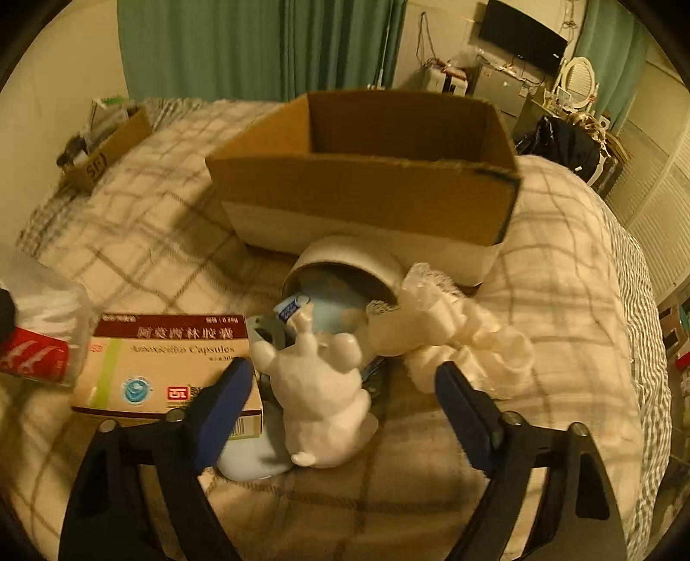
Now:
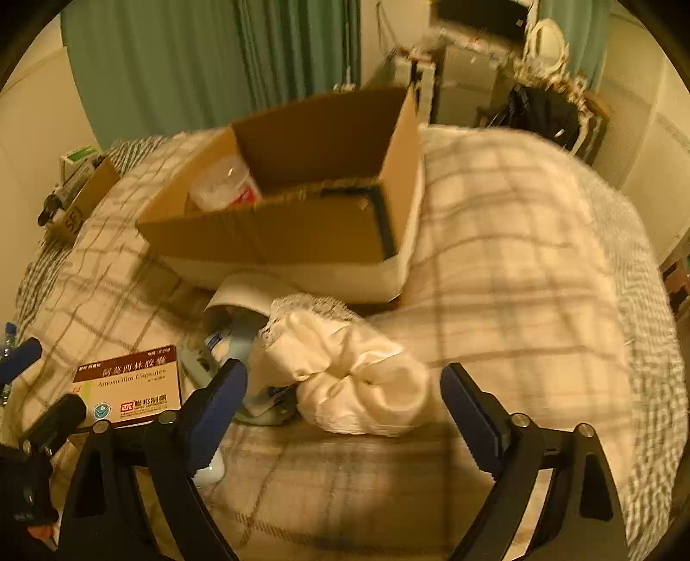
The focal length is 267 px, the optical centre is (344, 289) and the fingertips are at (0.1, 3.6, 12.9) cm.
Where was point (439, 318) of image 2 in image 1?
[511, 307]
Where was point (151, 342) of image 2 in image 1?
[194, 299]
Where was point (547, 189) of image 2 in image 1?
[582, 217]
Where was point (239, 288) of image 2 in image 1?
[343, 248]
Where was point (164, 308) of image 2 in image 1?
[213, 262]
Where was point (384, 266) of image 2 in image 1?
[488, 251]
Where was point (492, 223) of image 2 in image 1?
[545, 236]
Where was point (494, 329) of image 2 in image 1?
[550, 323]
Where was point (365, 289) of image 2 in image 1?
[464, 270]
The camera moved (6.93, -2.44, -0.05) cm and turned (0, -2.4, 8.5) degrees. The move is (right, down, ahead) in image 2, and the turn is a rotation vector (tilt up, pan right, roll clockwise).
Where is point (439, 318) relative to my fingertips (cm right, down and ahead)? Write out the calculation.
Same point in image 1: (511, 307)
Lens distortion: too large to triangulate
Depth by eye: about 16.0 cm
Right of the camera: about 6.0 cm
Down from the camera: about 1.8 cm
Offset = (right, down, depth) - fingertips = (6.0, 1.8, 16.0) - (0.1, 3.6, 12.9) = (5.9, -1.8, 3.1) cm
Would the fingertips close on that exact spot? no
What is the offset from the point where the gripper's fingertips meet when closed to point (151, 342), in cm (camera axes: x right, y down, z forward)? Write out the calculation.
Same point in image 1: (194, 299)
Lens distortion: too large to triangulate
Depth by eye: about 20.2 cm
Right of the camera: about -18.4 cm
Down from the camera: about 5.0 cm
Offset = (right, down, depth) - fingertips = (-18.4, 5.0, 20.2) - (0.1, 3.6, 12.9) = (-18.5, 1.4, 7.3) cm
Would the fingertips close on that exact spot? no
